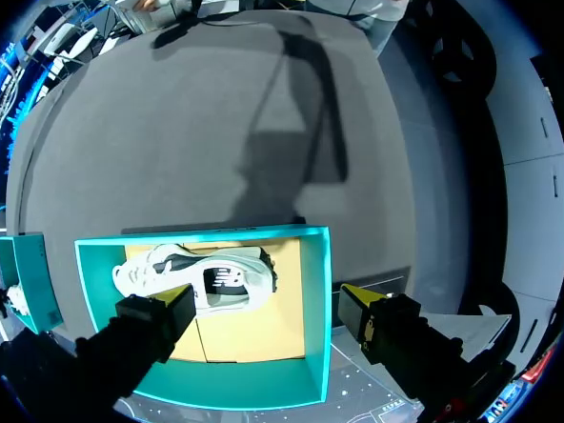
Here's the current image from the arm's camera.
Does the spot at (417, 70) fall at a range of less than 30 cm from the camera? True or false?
false
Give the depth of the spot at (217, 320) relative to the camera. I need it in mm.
About 332 mm.
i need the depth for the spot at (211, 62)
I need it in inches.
Estimated at 13.7 in.
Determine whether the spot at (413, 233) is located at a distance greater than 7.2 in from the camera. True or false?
true
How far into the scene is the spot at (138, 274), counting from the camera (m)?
I'd say 0.254 m.
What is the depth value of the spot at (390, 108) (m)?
Its depth is about 0.397 m.
